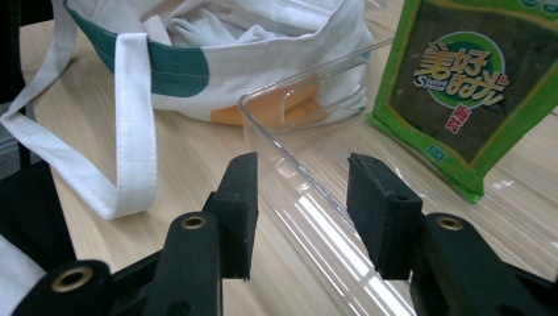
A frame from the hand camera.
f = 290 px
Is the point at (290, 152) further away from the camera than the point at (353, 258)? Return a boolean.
true
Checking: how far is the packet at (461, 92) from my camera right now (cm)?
18.6
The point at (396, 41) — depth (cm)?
20.6
